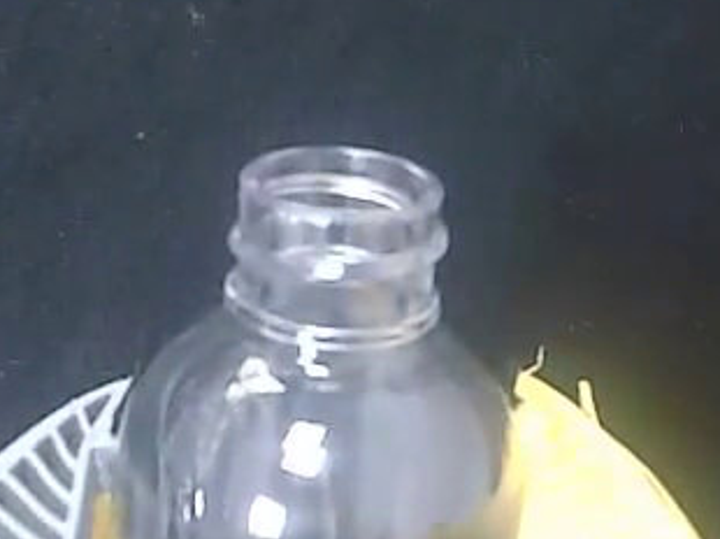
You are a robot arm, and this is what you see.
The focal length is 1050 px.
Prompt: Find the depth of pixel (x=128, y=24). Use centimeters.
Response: Around 20.9 cm.

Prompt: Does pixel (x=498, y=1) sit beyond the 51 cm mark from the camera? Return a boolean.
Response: False

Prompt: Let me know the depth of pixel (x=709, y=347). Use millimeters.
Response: Somewhere near 214 mm.

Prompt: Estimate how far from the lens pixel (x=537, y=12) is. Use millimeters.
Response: Somewhere near 217 mm.

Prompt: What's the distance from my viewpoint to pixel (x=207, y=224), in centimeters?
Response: That's 20.7 cm.

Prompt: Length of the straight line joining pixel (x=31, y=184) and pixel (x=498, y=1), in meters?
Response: Estimated: 0.101 m.

